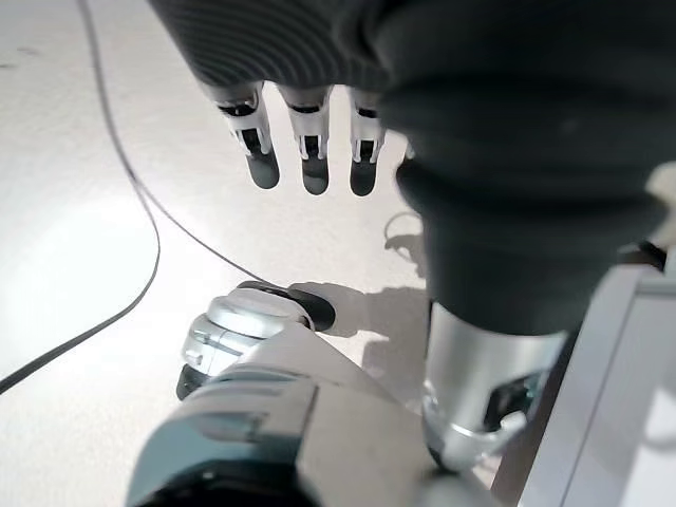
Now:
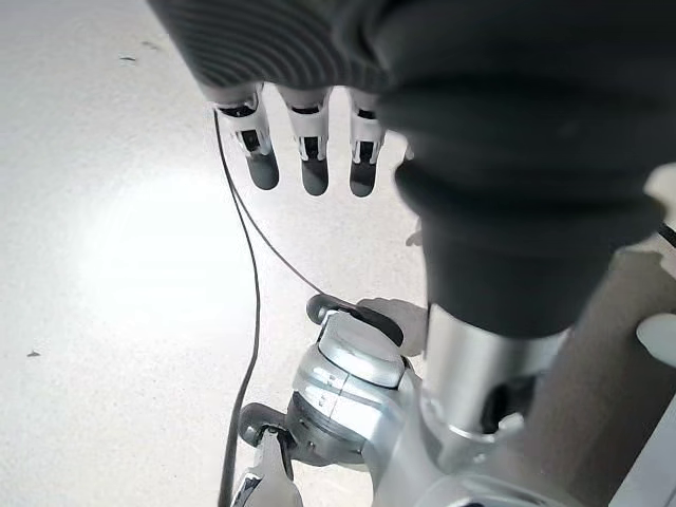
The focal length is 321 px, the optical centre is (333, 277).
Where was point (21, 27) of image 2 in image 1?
out of view
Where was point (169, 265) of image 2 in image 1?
[72, 275]
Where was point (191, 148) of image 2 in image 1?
[83, 150]
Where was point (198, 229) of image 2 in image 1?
[100, 233]
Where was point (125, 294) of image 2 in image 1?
[24, 311]
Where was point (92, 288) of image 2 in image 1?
out of view
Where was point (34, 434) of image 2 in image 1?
out of view
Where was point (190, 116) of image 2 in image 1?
[78, 118]
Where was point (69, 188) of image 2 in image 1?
out of view
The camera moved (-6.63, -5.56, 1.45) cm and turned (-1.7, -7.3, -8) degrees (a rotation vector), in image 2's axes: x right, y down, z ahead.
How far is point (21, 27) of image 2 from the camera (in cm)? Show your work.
Same point in image 1: out of view, so can't triangulate
Estimated depth ≈ 61.1 cm
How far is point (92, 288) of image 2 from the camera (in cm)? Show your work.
Same point in image 1: out of view, so can't triangulate
Estimated depth ≈ 58.3 cm
